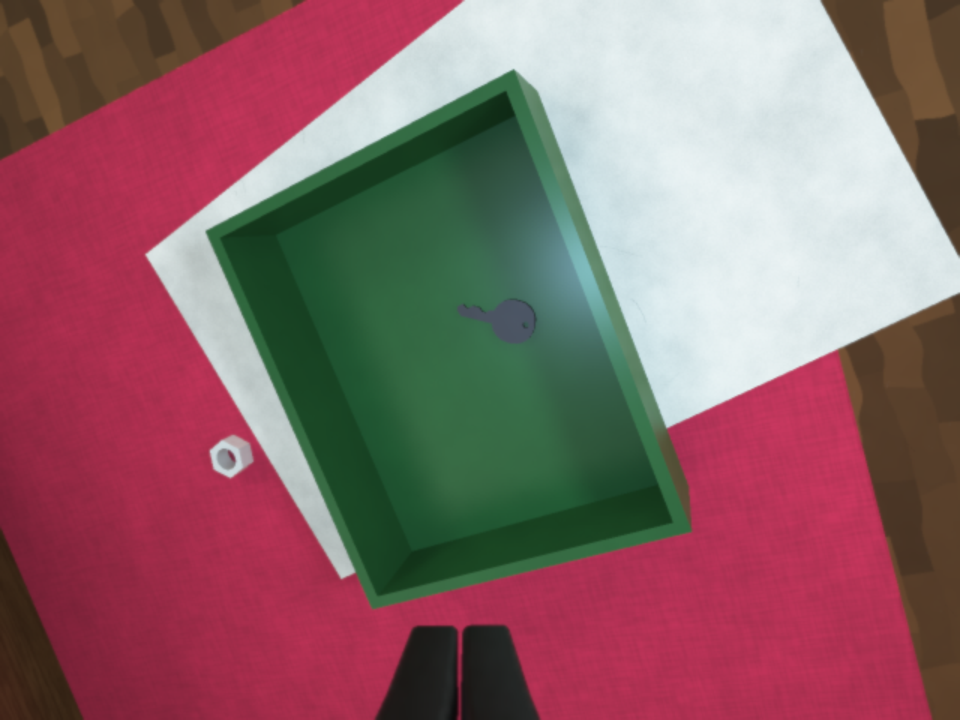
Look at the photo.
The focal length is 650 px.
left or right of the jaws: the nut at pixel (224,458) That's left.
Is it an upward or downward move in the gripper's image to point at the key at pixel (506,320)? Up, as the camera sees it.
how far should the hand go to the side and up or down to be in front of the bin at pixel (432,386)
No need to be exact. Move 2 centimeters left and 3 centimeters up to align with the bin at pixel (432,386).
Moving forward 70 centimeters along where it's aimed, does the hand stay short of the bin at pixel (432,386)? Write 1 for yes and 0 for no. 0
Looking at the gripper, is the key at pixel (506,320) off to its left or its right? Right, as far as I can tell.
